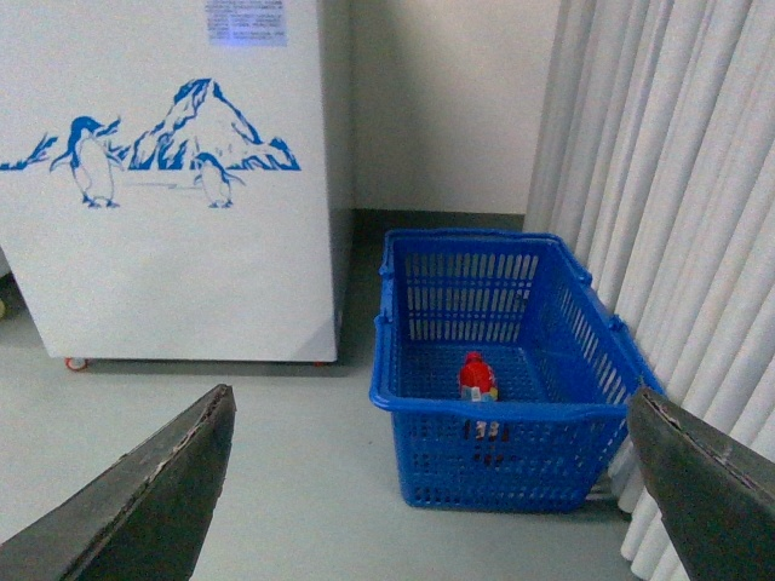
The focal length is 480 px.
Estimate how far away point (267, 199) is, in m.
0.731
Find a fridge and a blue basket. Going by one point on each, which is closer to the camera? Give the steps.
Fridge: at (176, 182), depth: about 71.1 cm
Blue basket: at (506, 295), depth: about 94.8 cm
Comparison: 71.1 < 94.8
Answer: fridge
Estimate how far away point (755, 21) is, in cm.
41.6
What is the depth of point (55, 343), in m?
0.863
